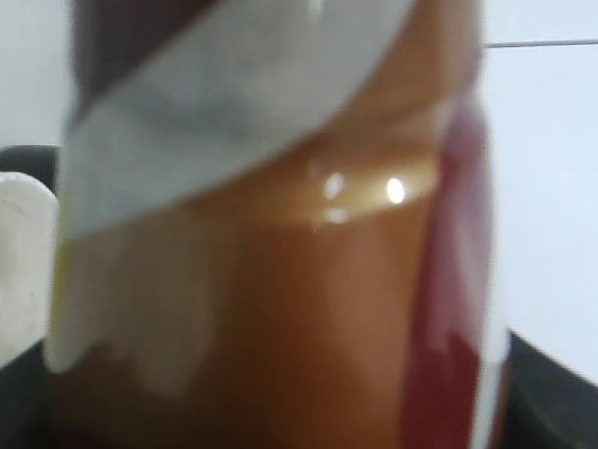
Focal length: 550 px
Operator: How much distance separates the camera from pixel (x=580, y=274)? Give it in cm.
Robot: Roughly 44.3cm.
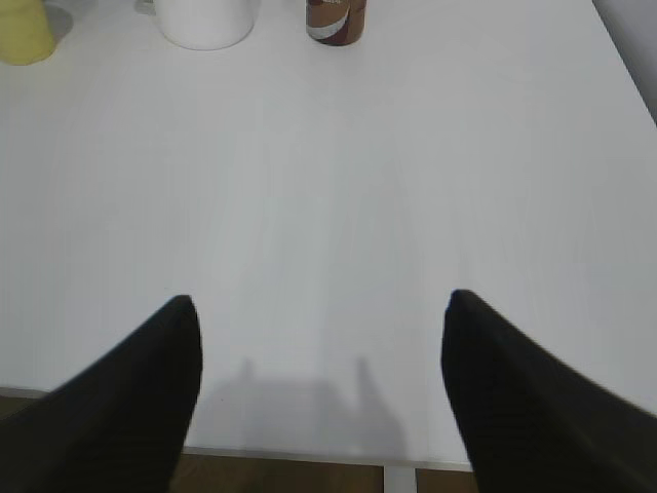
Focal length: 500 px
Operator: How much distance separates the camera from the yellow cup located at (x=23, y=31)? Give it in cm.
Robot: Roughly 40.9cm.
